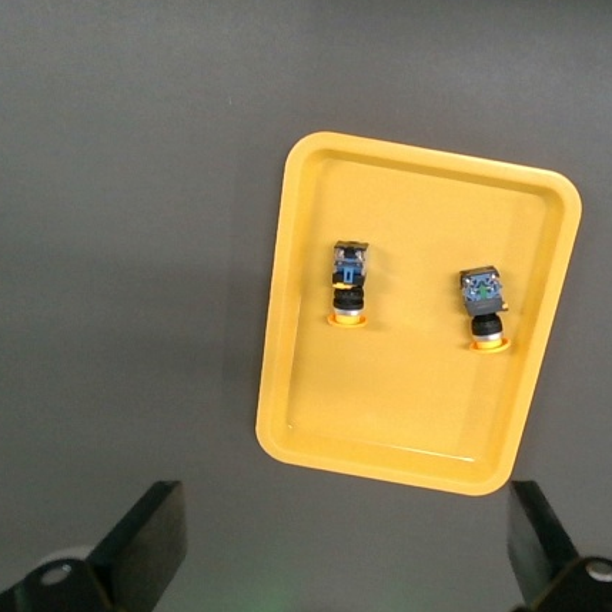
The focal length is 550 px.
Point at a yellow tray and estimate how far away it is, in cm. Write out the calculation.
Pixel: (411, 418)
Edge pixels: (382, 479), (439, 152)
Span in the image = sqrt((439 - 382)**2 + (479 - 152)**2) = 332 px
Real span ~ 33.2 cm
Distance = focal length * real span / span in the image = 550 * 33.2 / 332 = 55.0 cm
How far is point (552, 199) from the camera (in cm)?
49.1
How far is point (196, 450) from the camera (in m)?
0.608
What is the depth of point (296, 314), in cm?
55.0
